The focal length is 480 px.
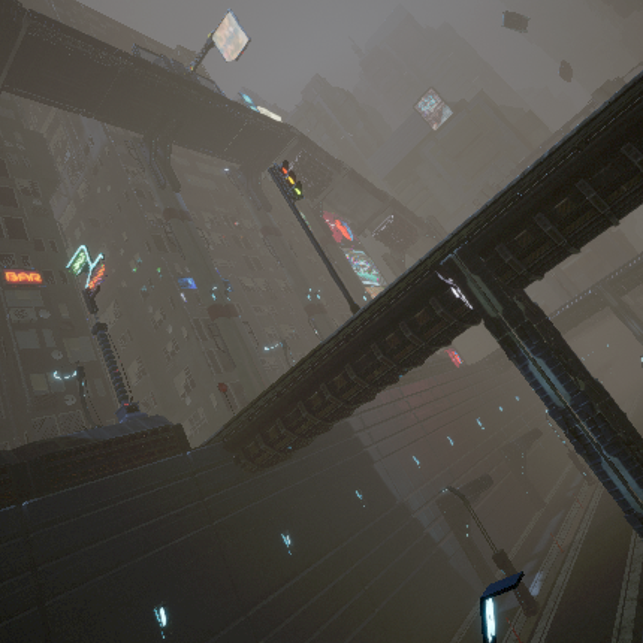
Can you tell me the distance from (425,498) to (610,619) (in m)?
12.0

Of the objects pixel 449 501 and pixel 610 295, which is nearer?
pixel 449 501

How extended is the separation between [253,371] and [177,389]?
32.4 feet

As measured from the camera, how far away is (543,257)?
45.6ft

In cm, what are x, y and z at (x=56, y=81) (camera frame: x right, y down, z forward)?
(-1753, -1589, 3012)

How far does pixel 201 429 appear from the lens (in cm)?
3873

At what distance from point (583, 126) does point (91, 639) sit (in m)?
19.4

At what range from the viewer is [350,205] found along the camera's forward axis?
178 feet

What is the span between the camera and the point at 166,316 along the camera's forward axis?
39.5m

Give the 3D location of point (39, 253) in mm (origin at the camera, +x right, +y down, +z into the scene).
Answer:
(-20325, -5026, 34222)

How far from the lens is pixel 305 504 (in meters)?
22.7

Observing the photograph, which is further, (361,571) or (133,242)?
(133,242)

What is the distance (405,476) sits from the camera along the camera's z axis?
2910cm

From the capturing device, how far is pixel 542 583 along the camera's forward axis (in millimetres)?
23888

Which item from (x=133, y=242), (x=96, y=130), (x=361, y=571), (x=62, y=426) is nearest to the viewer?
(x=361, y=571)

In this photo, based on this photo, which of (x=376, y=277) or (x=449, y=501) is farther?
(x=376, y=277)

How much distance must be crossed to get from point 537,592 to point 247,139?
39.1 meters

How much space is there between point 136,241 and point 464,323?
34.4 metres

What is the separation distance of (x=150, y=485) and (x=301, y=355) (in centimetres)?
3238

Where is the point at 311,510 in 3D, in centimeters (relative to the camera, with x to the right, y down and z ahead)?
(-44, 844, 2274)

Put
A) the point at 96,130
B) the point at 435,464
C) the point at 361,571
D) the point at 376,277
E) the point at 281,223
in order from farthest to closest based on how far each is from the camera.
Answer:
the point at 376,277 → the point at 281,223 → the point at 96,130 → the point at 435,464 → the point at 361,571

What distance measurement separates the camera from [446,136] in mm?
76161

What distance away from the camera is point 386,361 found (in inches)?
649
